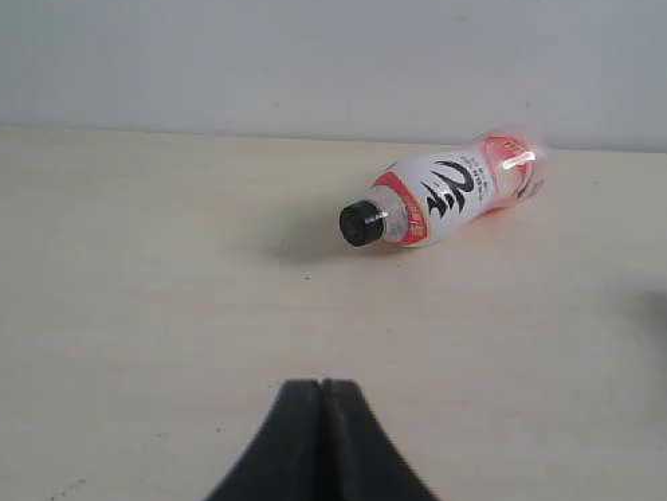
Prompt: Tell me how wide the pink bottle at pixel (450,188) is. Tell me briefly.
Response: Just about 5.8 centimeters.

